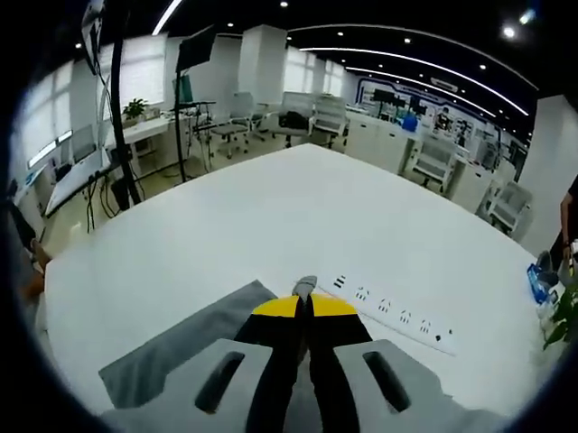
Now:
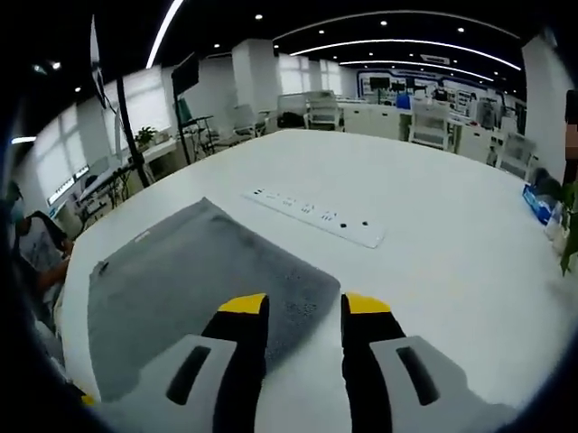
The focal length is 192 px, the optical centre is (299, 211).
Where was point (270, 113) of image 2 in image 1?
[270, 106]
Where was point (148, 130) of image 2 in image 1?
[140, 103]
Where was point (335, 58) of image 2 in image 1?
[343, 61]
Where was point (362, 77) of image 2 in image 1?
[364, 85]
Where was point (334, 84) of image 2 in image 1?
[335, 86]
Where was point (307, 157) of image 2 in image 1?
[368, 215]
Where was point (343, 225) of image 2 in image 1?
[438, 338]
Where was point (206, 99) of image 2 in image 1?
[203, 77]
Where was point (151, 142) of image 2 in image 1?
[140, 117]
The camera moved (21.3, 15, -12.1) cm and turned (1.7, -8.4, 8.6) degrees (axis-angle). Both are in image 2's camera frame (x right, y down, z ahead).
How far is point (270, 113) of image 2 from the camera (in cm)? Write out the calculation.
Match in image 1: (270, 106)
Lens distortion: too large to triangulate
Estimated depth ≈ 329.2 cm
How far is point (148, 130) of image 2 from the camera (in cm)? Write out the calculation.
Match in image 1: (140, 103)
Lens distortion: too large to triangulate
Estimated depth ≈ 207.6 cm
